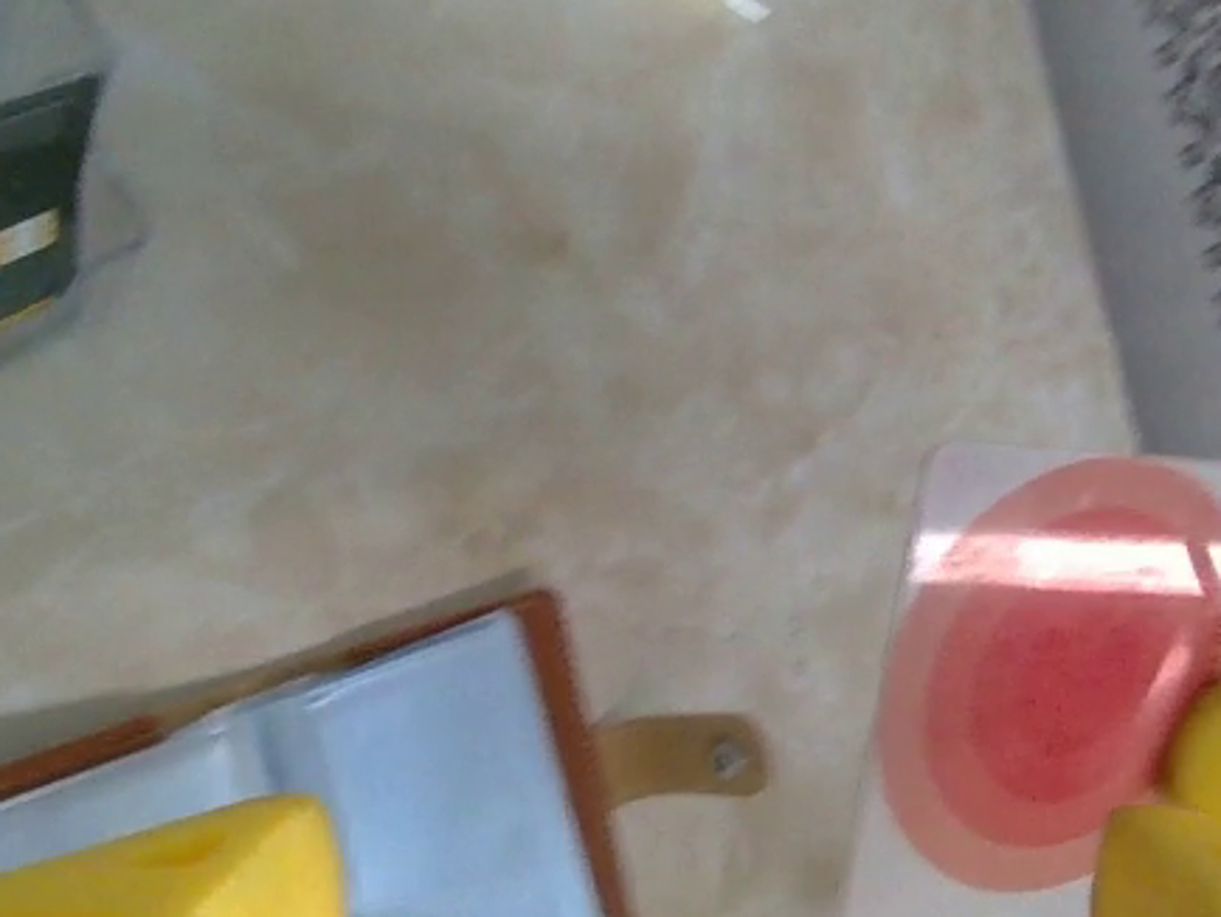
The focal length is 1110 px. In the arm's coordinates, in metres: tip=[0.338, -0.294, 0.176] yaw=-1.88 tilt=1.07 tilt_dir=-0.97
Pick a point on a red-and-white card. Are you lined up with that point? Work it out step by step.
Red-and-white card: at (1050, 699)
Going straight down, the gripper lands at: (76, 824)
Gap right in the image ≈ 0.049 m
Gap up in the image ≈ 0.016 m
Image right, in the arm's axes = (cos(yaw), sin(yaw)) = (cos(-1.88), sin(-1.88)) = (-0.304, -0.953)
Image up, in the arm's axes = (-sin(yaw), cos(yaw)) = (0.953, -0.304)
Move = gap right × image right + gap up × image up = 0.049 × (-0.304, -0.953) + 0.016 × (0.953, -0.304) = (0.000, -0.052) m
Goal = tip + move = (0.338, -0.294) + (0.000, -0.052) = (0.338, -0.346) m
Length of the move = √(0.000² + (-0.052)²) = 0.052 m
Lined up (within 0.02 m)? 0.052 ≥ 0.02, so no
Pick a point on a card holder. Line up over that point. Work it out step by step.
Card holder: at (564, 744)
Going straight down, the gripper lands at: (76, 824)
Gap right in the image ≈ 0.111 m
Gap up in the image ≈ 0.019 m
Image right, in the arm's axes = (cos(yaw), sin(yaw)) = (cos(-1.88), sin(-1.88)) = (-0.304, -0.953)
Image up, in the arm's axes = (-sin(yaw), cos(yaw)) = (0.953, -0.304)
Move = gap right × image right + gap up × image up = 0.111 × (-0.304, -0.953) + 0.019 × (0.953, -0.304) = (-0.016, -0.112) m
Goal = tip + move = (0.338, -0.294) + (-0.016, -0.112) = (0.322, -0.406) m
Length of the move = √((-0.016)² + (-0.112)²) = 0.113 m
Lined up before moving (within 0.02 m)? 0.113 ≥ 0.02, so no
